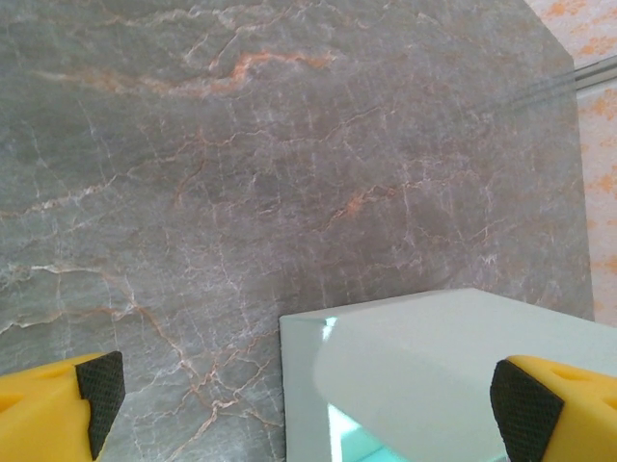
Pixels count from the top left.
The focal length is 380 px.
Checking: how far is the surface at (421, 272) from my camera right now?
In this image, the depth of the surface at (421, 272) is roughly 30.8 centimeters.
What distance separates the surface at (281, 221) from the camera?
The surface at (281, 221) is at a depth of 22.3 centimeters.
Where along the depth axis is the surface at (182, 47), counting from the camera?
The z-distance from the camera to the surface at (182, 47) is 19.3 centimeters.
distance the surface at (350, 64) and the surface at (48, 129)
The distance of the surface at (350, 64) from the surface at (48, 129) is about 20.1 centimeters.
